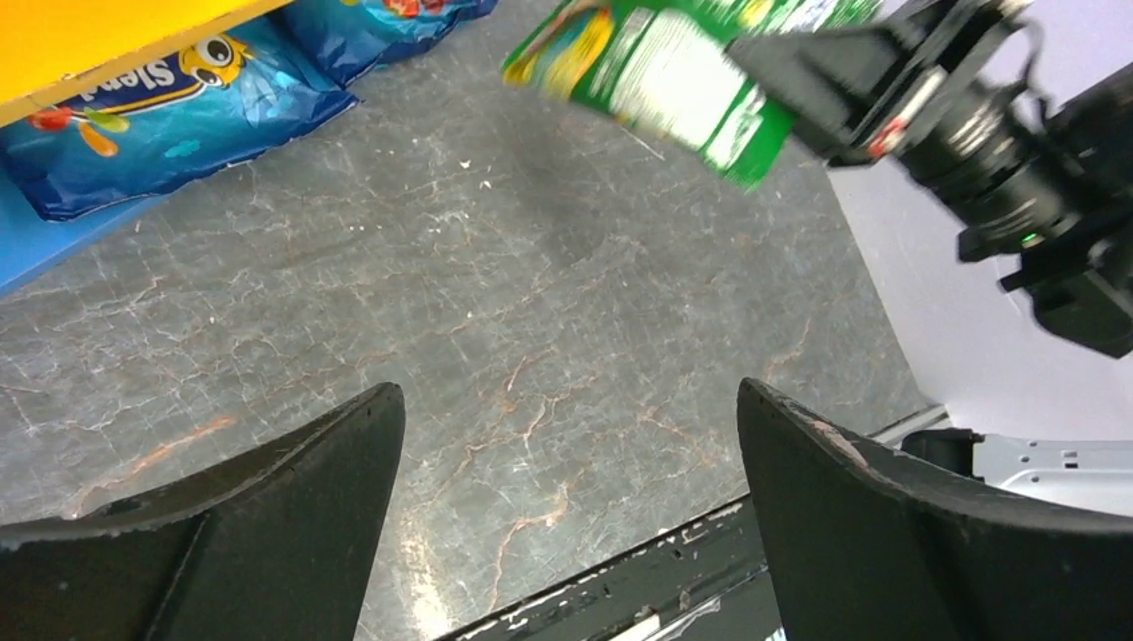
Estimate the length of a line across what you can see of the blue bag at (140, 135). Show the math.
Actual size ≈ 19.2 cm
Edges: (20, 187), (309, 64)
Size in pixels = √((309 - 20)² + (187 - 64)²) = 314 px
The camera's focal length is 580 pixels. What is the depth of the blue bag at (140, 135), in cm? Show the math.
Distance = focal length · actual size / size in pixels = 580 · 19.2 / 314 = 35.5 cm
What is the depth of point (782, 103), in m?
0.298
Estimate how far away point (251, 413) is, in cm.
35.2
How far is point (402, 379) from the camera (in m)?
0.410
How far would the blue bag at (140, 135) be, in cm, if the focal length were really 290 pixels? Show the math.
Distance = focal length · actual size / size in pixels = 290 · 19.2 / 314 = 17.7 cm
